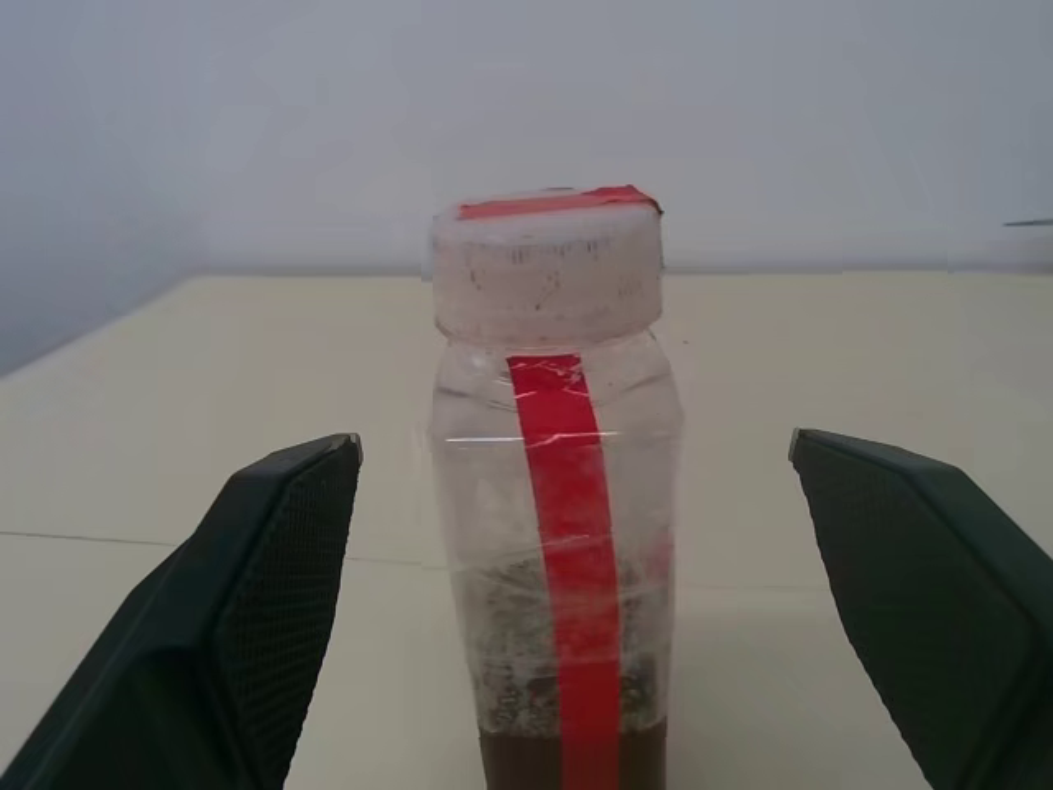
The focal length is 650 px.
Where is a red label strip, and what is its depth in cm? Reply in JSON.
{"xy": [556, 420], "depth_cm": 9.6}
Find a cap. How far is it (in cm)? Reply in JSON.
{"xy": [553, 267], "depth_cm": 9.0}
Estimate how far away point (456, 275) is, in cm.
9.6
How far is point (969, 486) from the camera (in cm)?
7.2
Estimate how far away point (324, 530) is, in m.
0.083
